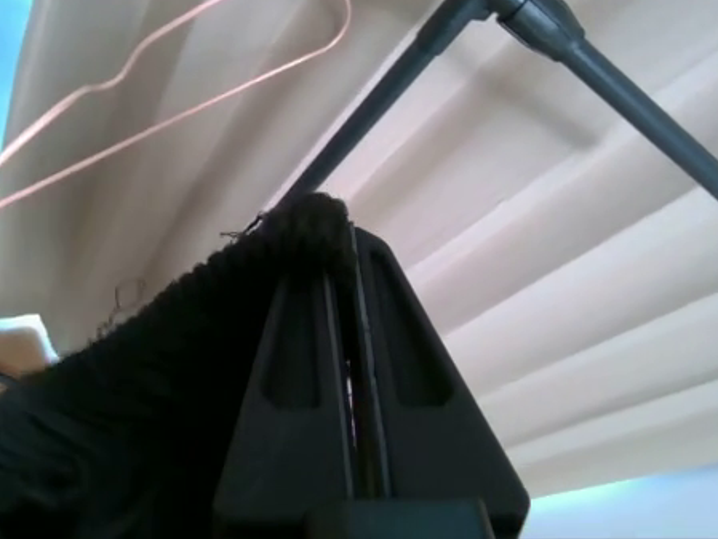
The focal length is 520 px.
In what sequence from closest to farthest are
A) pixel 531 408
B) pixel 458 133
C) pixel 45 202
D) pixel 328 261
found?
pixel 328 261 < pixel 458 133 < pixel 45 202 < pixel 531 408

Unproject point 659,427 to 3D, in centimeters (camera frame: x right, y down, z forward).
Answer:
(58.0, 30.8, 108.6)

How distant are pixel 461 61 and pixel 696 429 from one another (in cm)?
86.3

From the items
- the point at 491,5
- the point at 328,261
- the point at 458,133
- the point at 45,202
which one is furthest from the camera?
the point at 45,202

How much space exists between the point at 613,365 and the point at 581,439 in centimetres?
28.8

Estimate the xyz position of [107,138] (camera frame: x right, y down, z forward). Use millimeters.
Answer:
(-379, -199, 752)

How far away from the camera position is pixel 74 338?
1.125 meters

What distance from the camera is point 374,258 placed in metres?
0.119

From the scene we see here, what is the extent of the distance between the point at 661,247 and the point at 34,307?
48.18 inches

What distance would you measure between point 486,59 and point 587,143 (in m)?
0.151

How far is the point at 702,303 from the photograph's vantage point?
0.805m

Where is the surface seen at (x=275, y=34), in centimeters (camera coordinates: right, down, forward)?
(-9.8, -27.6, 60.6)

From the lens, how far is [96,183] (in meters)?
0.803

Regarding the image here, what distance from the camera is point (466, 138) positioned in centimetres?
69.0

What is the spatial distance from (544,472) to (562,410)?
29.9 cm

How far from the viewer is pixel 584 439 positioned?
1.159 metres

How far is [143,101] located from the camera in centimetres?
66.8

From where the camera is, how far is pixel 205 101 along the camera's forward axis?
66.3 centimetres

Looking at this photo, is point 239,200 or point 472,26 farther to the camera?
point 239,200

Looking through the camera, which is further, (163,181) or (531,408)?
(531,408)

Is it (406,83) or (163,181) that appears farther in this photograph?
(163,181)

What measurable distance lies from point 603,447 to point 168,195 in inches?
40.44

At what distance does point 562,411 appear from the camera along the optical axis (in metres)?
1.088
